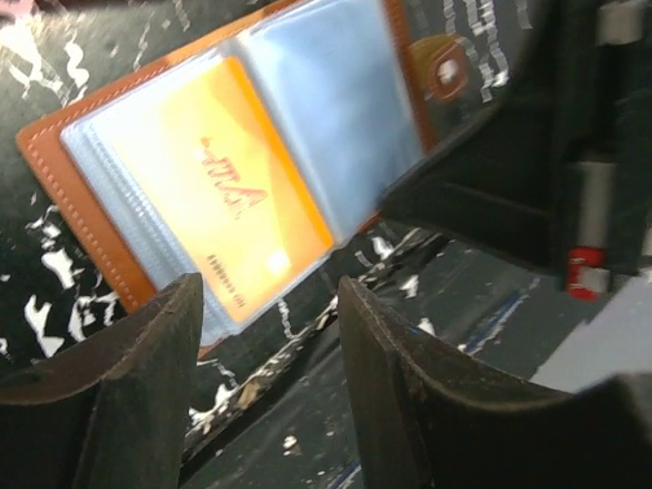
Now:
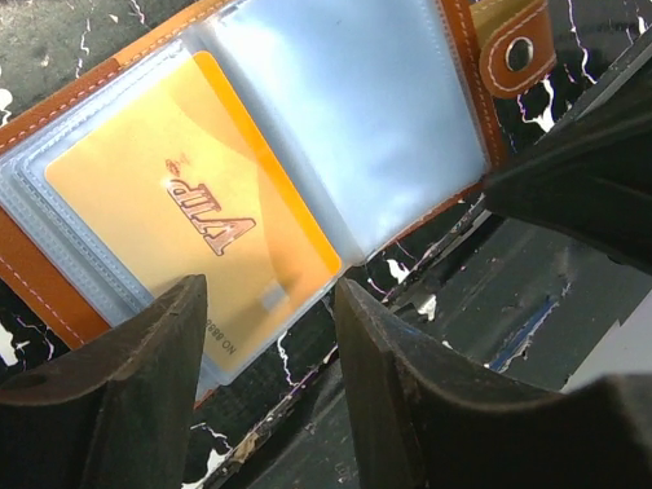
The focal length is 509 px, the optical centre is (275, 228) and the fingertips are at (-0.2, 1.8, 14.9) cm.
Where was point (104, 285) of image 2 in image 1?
[143, 229]
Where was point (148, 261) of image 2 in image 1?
[179, 216]
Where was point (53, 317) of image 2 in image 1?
[98, 253]
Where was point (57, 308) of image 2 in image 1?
[103, 245]
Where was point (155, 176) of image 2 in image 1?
[191, 147]
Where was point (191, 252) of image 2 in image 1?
[214, 213]
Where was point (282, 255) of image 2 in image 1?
[287, 226]
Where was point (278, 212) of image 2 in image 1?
[285, 189]
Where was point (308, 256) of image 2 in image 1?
[307, 231]
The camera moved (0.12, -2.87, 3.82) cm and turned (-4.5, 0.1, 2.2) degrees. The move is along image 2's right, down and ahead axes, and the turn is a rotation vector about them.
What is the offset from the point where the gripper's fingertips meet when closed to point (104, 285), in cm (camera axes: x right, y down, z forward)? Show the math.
Same point in image 1: (143, 229)
Lens distortion: small
Without the rotation = (143, 229) rotated by (4.5, -0.1, -2.2) degrees = (141, 194)
Disparity in y = 194 − 285 = -91 px
Pixels from centre = 194 − 228 = -34 px
Depth = (focal length × move down − pixels from centre × move ahead) / disparity = (509 × (-2.87) − (-34) × 3.82) / (-91) = (-1460.83 − (-129.88)) / (-91) = -1330.95 / (-91) = 14.6 cm
Right of the camera = (x − centre x) × depth / focal length = (104 − 275) × 14.6 / 509 = -4.9 cm
Down from the camera = (y − centre y) × depth / focal length = (285 − 228) × 14.6 / 509 = 1.6 cm
From the fingertips = (right, down, depth) − fingertips = (-4.9, 1.6, 14.6) − (-0.2, 1.8, 14.9) = (-4.7, -0.2, -0.3) cm
Would the fingertips close on that exact spot? maybe
